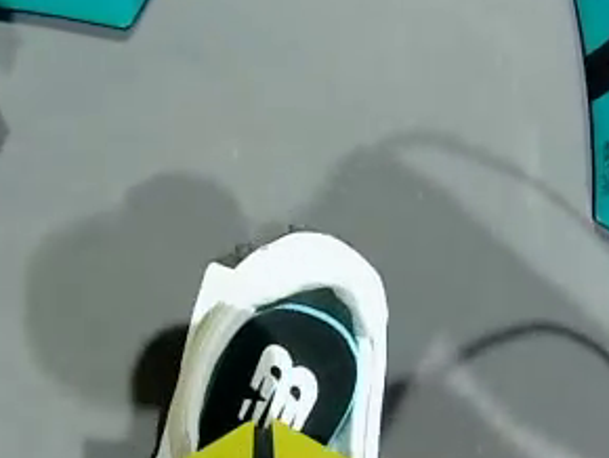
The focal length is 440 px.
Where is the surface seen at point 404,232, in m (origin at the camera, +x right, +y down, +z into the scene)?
(0.065, 0.001, 0.284)

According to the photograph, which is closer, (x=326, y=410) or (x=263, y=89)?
(x=326, y=410)

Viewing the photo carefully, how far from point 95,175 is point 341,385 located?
0.188m

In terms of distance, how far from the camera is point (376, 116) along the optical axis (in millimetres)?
300

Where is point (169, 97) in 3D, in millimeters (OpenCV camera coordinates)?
(-85, -86, 270)

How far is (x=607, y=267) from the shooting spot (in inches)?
12.81

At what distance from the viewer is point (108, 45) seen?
0.883 ft

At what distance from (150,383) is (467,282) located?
0.694 feet

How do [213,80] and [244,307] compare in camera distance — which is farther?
[213,80]

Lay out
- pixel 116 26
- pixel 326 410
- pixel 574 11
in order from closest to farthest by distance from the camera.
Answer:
pixel 326 410 < pixel 116 26 < pixel 574 11

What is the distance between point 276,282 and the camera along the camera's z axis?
0.501 feet

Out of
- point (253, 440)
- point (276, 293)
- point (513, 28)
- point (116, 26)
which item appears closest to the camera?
point (253, 440)

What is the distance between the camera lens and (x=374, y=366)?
0.166 metres

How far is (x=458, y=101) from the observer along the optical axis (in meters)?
0.320

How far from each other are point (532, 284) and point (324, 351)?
0.687 feet

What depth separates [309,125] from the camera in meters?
0.287

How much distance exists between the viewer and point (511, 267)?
29.9cm

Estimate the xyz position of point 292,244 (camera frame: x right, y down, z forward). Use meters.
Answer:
(-0.004, 0.005, 0.153)

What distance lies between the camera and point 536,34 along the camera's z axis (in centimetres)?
36.8

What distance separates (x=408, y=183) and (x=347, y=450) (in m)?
0.182

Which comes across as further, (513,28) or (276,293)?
(513,28)

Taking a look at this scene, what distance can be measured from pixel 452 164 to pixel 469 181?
1.7 centimetres

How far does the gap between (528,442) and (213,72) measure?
0.345m
